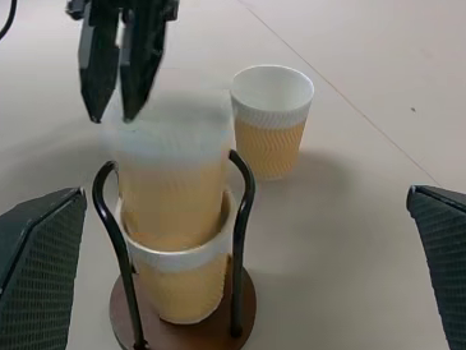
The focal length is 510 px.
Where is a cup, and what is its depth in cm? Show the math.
Position in the image: (272, 96)
Edges: (272, 65), (272, 179)
Apparent size = 179 − 65 = 114 px
True size ≈ 10.2 cm
Distance = focal length × true size / apparent size = 510 × 10.2 / 114 = 45.6 cm
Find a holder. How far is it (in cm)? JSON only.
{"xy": [165, 348], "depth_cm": 33.1}
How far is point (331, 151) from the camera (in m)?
0.489
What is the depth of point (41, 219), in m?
0.081
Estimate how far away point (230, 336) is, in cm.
33.8
